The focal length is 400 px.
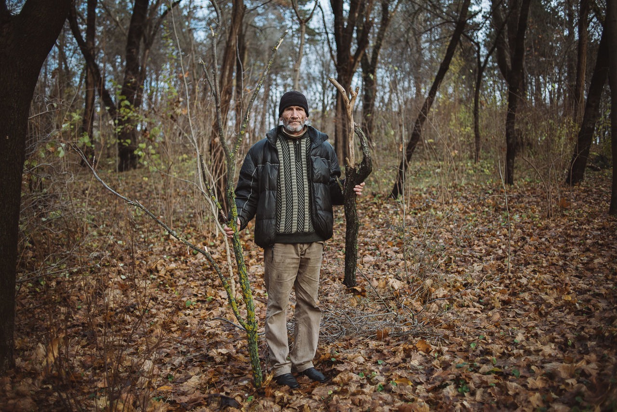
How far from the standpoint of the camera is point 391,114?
1005cm

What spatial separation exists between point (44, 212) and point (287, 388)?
4.10 meters

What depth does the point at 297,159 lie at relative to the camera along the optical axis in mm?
2971

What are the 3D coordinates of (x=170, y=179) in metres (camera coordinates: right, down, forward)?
(-2.55, -0.50, 7.39)

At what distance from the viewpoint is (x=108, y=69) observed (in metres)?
19.0

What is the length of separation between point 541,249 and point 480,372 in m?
3.46

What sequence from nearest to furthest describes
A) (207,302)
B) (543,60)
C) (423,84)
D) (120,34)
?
(207,302) → (543,60) → (423,84) → (120,34)

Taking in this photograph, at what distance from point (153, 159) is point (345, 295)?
5174 millimetres

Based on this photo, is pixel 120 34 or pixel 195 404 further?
pixel 120 34

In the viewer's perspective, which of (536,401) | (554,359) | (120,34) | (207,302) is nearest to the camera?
(536,401)

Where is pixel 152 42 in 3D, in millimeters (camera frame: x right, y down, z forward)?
(-5904, -6177, 15039)

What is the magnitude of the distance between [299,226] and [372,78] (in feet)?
37.4

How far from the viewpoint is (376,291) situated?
14.3 feet

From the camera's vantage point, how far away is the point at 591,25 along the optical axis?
10953 millimetres

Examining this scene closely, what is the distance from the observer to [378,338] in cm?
359

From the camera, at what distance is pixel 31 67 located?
114 inches

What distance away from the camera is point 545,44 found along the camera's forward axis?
13820 mm

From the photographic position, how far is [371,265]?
221 inches

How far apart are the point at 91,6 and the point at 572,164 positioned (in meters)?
13.5

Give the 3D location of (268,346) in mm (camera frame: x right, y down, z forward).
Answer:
(-290, 1008, 2867)

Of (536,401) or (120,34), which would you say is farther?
(120,34)

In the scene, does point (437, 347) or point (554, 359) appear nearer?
point (554, 359)

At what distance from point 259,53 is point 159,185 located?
12997mm
